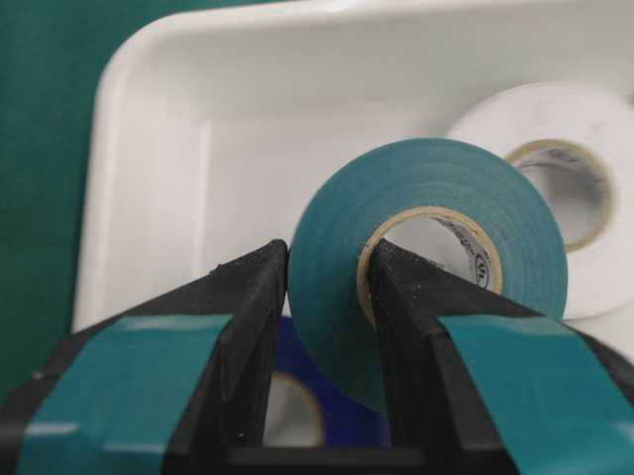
depth from camera for the spot at pixel (358, 73)
Answer: 22.5 cm
Find the depth of the teal tape at (436, 248). Don't guess: give "N/A" if it isn't shown.
Answer: 20.5 cm
Distance of the spot at pixel (32, 51) from camera < 50 cm?
Answer: Yes
